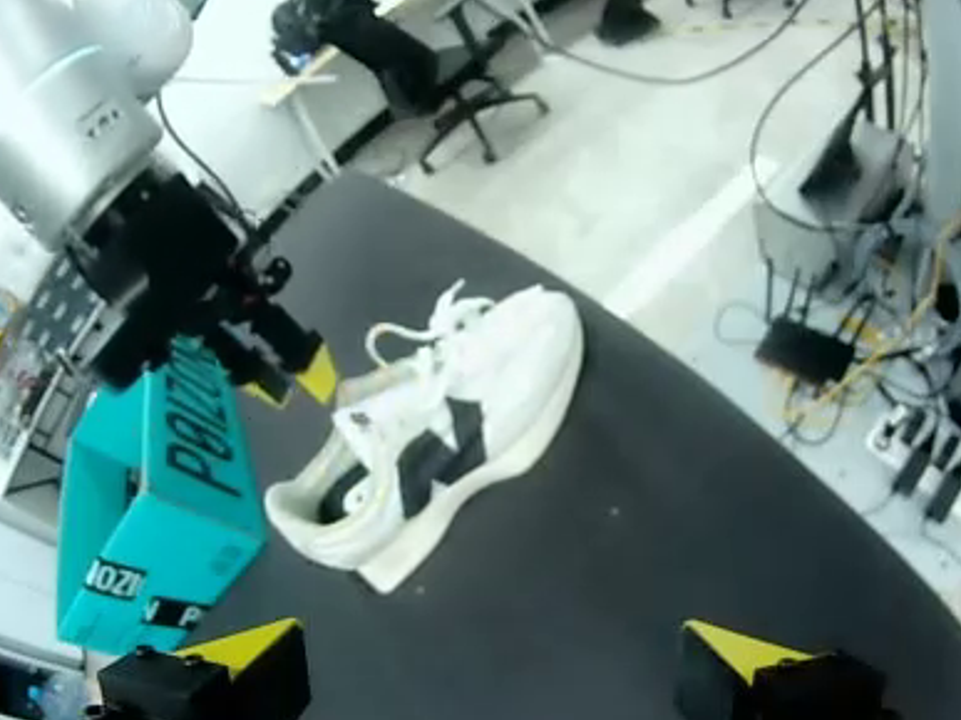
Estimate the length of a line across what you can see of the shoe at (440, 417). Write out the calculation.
Real size ≈ 26.0 cm
Opposite edges: (344, 569), (521, 290)
Size in pixels = sqrt((521 - 344)^2 + (569 - 290)^2) = 330 px
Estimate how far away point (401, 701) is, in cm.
36.7
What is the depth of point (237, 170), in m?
2.586
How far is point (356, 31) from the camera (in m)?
1.551
